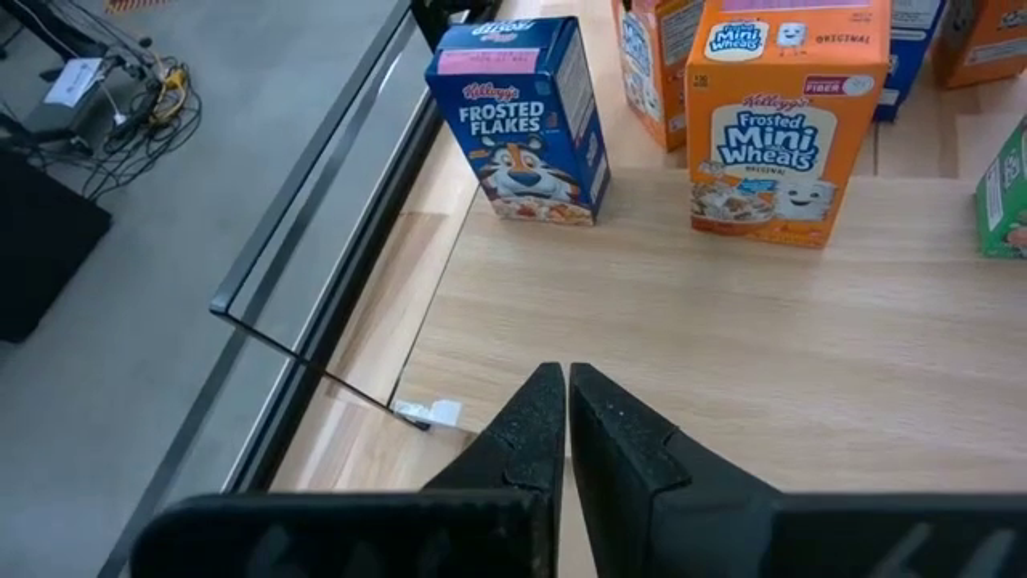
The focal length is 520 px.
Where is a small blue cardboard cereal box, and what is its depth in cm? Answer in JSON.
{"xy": [507, 71], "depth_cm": 24.8}
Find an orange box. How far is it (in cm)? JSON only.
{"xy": [790, 55], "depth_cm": 19.8}
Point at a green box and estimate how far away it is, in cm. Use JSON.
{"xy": [1003, 182], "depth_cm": 24.2}
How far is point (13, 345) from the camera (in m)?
1.975
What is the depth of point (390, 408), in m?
0.319
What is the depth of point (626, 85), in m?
0.410
